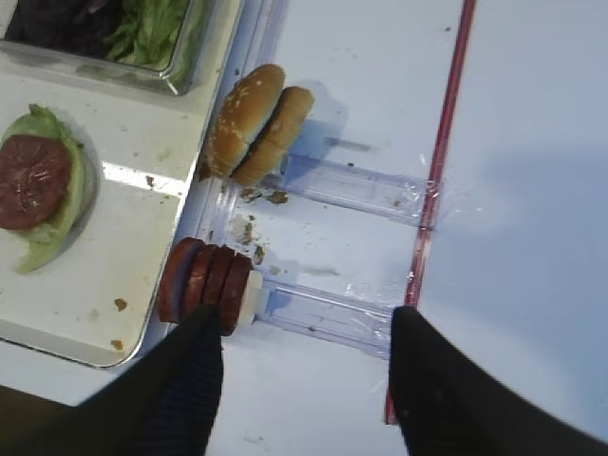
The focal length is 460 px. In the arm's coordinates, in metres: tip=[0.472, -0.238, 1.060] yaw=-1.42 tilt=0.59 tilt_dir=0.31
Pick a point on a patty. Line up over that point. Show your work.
Patty: at (34, 161)
Where the gripper would land: (336, 308)
Offset right in the picture ~ -0.239 m
Offset up in the picture ~ 0.115 m
Picture right, in the arm's axes = (cos(yaw), sin(yaw)) = (cos(-1.42), sin(-1.42)) = (0.150, -0.989)
Picture up, in the arm's axes = (-sin(yaw), cos(yaw)) = (0.989, 0.150)
Move = offset right * picture right + offset up * picture up = -0.239 * (0.150, -0.989) + 0.115 * (0.989, 0.150) = (0.078, 0.254) m
New position = tip + move = (0.472, -0.238) + (0.078, 0.254) = (0.550, 0.016) m
Length of the move = sqrt(0.078**2 + 0.254**2) = 0.266 m
Lined up before moving (within 0.02 m)? 0.266 >= 0.02, so no
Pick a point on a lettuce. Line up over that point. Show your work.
Lettuce: at (45, 237)
Where the gripper would land: (336, 308)
Offset right in the picture ~ -0.227 m
Offset up in the picture ~ 0.054 m
Picture right, in the arm's axes = (cos(yaw), sin(yaw)) = (cos(-1.42), sin(-1.42)) = (0.150, -0.989)
Picture up, in the arm's axes = (-sin(yaw), cos(yaw)) = (0.989, 0.150)
Move = offset right * picture right + offset up * picture up = -0.227 * (0.150, -0.989) + 0.054 * (0.989, 0.150) = (0.019, 0.233) m
New position = tip + move = (0.472, -0.238) + (0.019, 0.233) = (0.491, -0.005) m
Length of the move = sqrt(0.019**2 + 0.233**2) = 0.234 m
Lined up before moving (within 0.02 m)? 0.234 >= 0.02, so no
